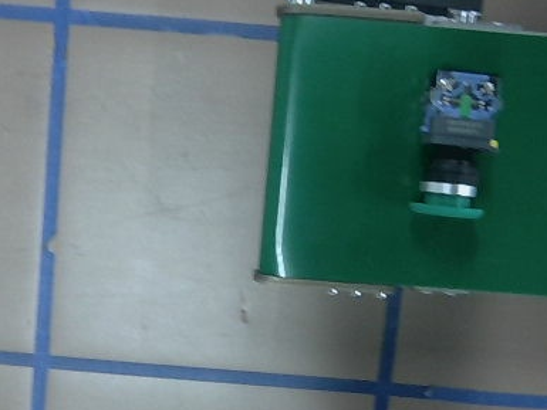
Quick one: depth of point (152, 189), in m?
around 0.450m
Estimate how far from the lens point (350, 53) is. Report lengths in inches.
around 14.5in
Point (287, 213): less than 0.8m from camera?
yes
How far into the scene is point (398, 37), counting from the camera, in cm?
around 36.7cm
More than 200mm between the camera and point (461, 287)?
yes
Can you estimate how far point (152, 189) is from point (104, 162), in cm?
around 3.7cm
